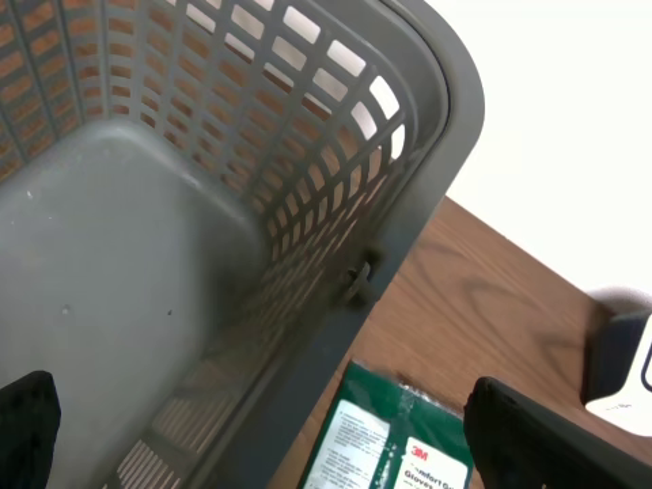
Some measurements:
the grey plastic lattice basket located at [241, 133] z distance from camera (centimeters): 38.7
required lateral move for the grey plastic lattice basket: left
